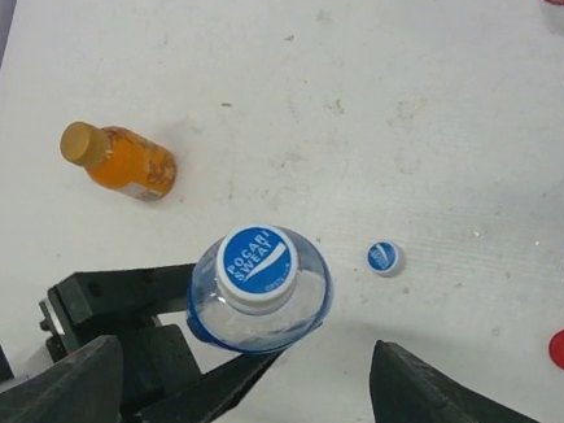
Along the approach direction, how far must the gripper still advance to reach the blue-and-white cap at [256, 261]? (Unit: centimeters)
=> roughly 5.1 cm
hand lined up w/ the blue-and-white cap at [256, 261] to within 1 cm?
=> nope
